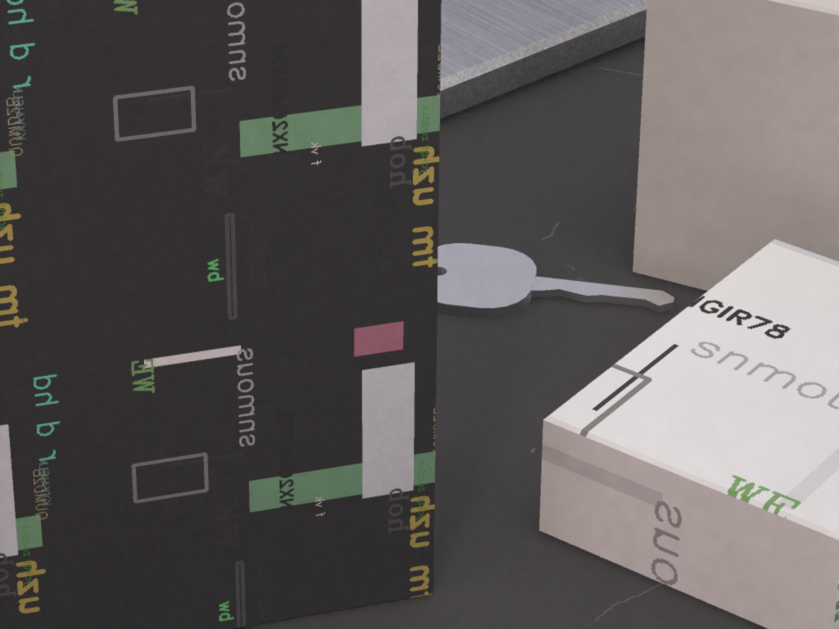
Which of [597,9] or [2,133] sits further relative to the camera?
[597,9]

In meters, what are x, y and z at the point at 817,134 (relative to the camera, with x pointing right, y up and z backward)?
(0.087, 0.039, -0.660)

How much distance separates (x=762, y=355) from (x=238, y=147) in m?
0.140

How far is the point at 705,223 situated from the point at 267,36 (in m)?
0.190

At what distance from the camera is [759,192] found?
2.212 ft

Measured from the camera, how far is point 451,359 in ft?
2.195

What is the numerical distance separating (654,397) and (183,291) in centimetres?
11.1

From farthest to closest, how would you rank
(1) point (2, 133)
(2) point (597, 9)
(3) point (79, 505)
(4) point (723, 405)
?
(2) point (597, 9)
(4) point (723, 405)
(3) point (79, 505)
(1) point (2, 133)

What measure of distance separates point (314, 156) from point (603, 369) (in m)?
0.149

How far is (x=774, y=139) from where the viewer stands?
0.666m

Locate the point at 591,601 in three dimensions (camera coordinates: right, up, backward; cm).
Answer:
(3.4, -5.7, -59.4)

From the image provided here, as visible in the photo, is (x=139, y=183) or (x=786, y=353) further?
(x=786, y=353)

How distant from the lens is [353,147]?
0.536 meters

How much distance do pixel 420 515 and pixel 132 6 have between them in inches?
5.00

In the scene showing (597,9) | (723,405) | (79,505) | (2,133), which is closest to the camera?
(2,133)

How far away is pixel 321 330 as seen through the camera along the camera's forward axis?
55.4cm

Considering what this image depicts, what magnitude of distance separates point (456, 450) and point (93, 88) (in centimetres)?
15.4

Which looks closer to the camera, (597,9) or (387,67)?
(387,67)

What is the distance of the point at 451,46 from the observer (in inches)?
30.47

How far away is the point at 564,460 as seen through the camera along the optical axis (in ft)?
1.968

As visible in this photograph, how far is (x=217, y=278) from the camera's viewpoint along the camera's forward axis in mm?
542

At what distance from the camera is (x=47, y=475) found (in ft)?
1.816

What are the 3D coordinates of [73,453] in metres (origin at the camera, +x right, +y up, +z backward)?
(-0.064, -0.025, -0.553)
